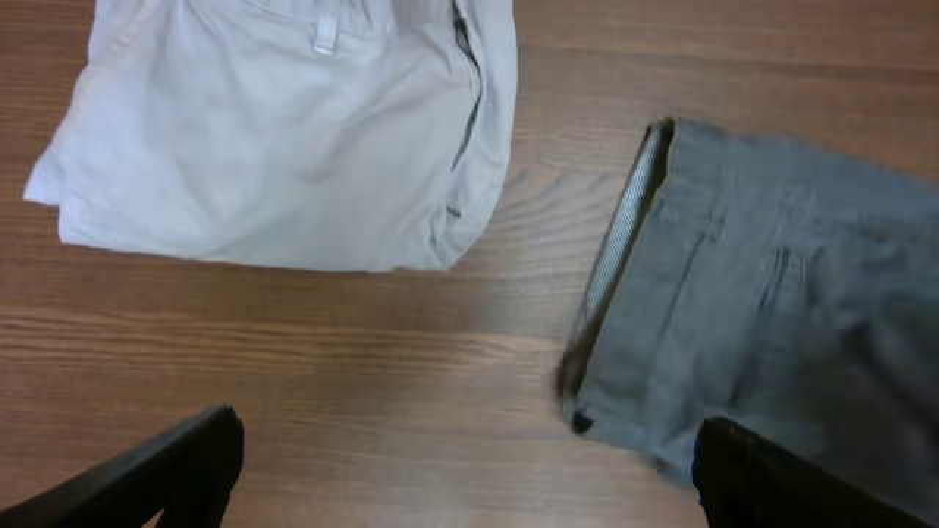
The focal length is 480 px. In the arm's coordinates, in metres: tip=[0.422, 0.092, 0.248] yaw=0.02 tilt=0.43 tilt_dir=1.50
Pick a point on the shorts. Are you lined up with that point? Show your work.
Shorts: pixel (282, 138)
Where the gripper would land: (456, 302)
Error right in the image ≈ -0.109 m
Error up in the image ≈ 0.106 m
Image right, in the arm's axes = (cos(yaw), sin(yaw)) = (cos(0.02), sin(0.02)) = (1.000, 0.020)
Image up, in the arm's axes = (-sin(yaw), cos(yaw)) = (-0.020, 1.000)
Move = error right · image right + error up · image up = -0.109 · (1.000, 0.020) + 0.106 · (-0.020, 1.000) = (-0.111, 0.104) m
Target = tip + move = (0.422, 0.092) + (-0.111, 0.104) = (0.311, 0.196) m
Distance to move = √((-0.111)² + 0.104²) = 0.152 m
Lined up (within 0.02 m)? 0.152 ≥ 0.02, so no
